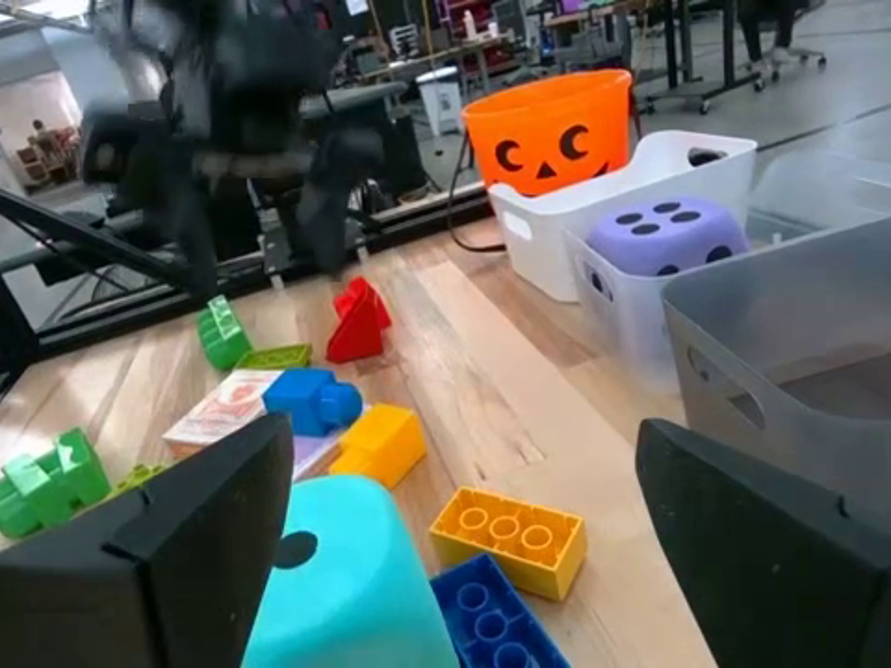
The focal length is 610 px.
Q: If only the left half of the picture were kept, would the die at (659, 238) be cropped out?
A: yes
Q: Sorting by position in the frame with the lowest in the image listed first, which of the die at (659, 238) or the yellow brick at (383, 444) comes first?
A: the yellow brick
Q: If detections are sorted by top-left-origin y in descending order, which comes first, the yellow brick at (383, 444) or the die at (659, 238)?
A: the yellow brick
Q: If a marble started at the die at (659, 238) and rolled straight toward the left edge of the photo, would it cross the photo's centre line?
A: yes
